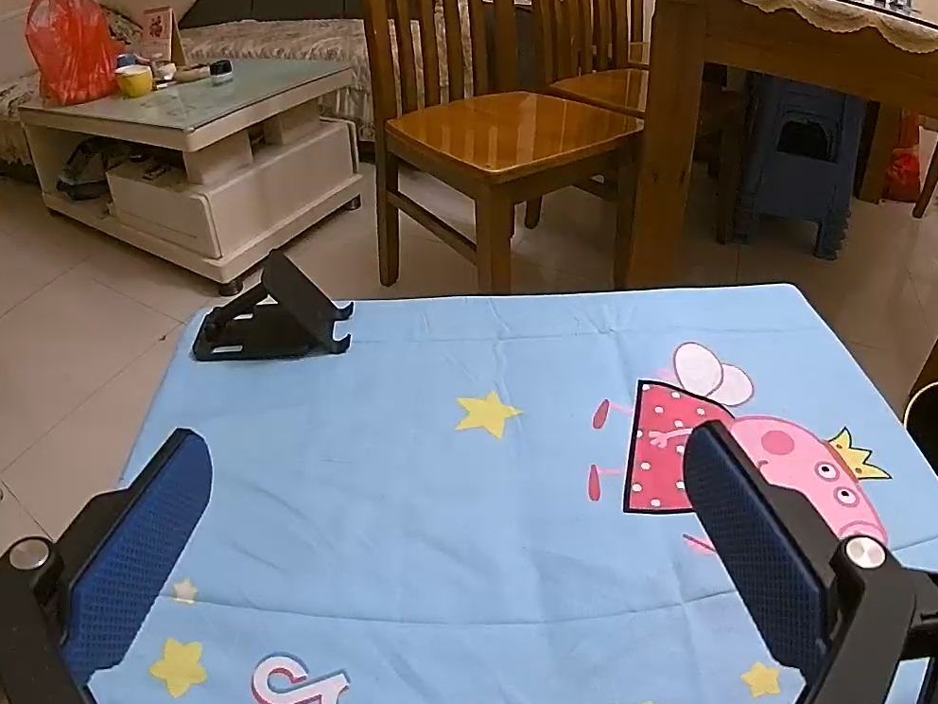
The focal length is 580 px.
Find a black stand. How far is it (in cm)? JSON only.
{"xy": [285, 319], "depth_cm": 52.1}
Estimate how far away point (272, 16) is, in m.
2.66
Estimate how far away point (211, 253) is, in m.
1.35
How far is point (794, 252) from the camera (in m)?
1.49
